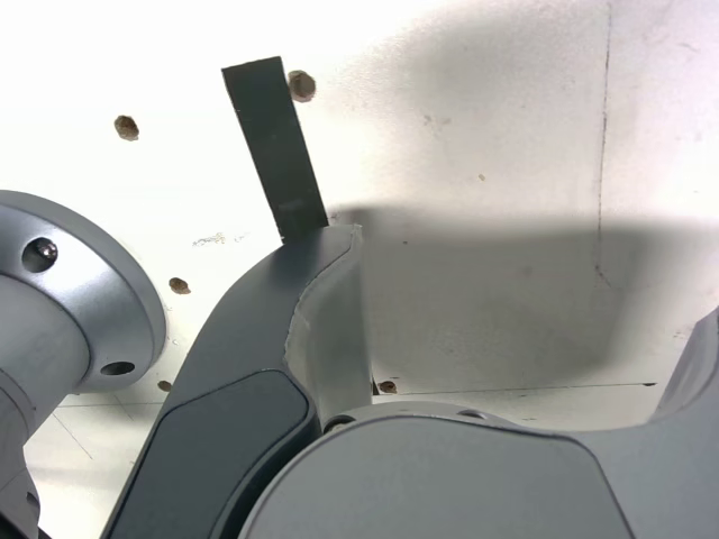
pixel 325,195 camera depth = 15.4 cm
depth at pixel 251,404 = 7.0 cm
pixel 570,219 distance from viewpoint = 14.7 cm
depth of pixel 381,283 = 17.2 cm
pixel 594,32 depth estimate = 11.7 cm
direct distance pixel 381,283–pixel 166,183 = 8.8 cm
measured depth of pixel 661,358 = 17.4 cm
